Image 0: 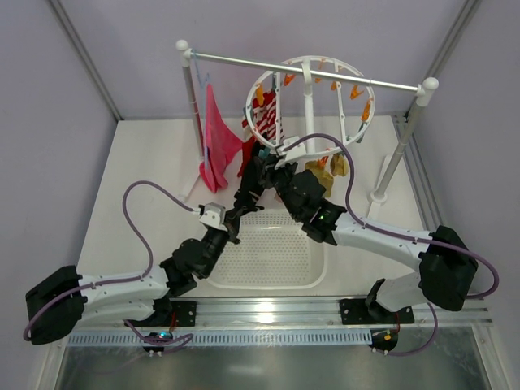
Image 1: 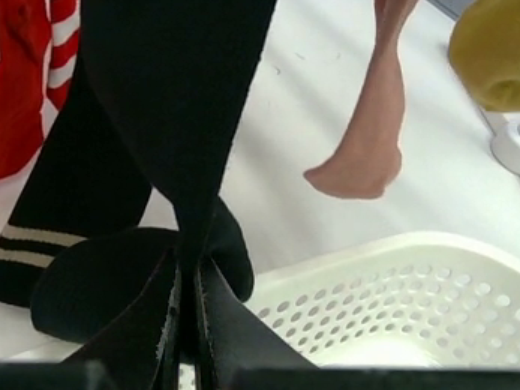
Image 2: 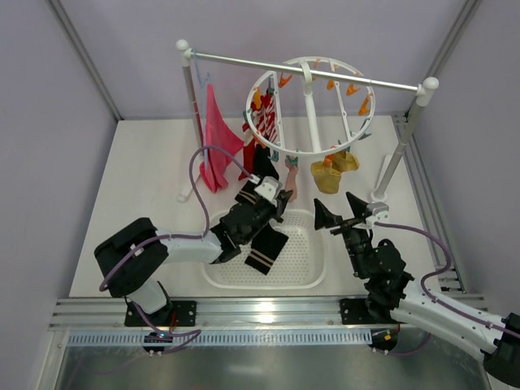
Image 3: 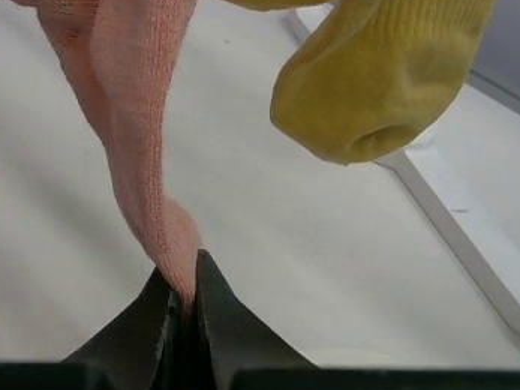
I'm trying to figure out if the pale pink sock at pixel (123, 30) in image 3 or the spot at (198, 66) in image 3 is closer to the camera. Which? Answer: pale pink sock at pixel (123, 30) in image 3
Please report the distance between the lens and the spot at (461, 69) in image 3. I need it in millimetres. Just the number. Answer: 199
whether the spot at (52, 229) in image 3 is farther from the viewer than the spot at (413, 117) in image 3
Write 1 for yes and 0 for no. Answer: 1
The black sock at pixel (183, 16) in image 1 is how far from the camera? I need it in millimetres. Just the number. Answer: 143
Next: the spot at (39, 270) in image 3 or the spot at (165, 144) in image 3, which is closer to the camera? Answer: spot at (39, 270) in image 3
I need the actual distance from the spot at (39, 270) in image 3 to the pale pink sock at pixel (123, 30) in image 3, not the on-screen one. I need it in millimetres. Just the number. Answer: 274
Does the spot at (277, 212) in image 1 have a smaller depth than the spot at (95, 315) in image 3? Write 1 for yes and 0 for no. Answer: 0
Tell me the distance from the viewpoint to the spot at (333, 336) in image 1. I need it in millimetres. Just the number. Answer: 344
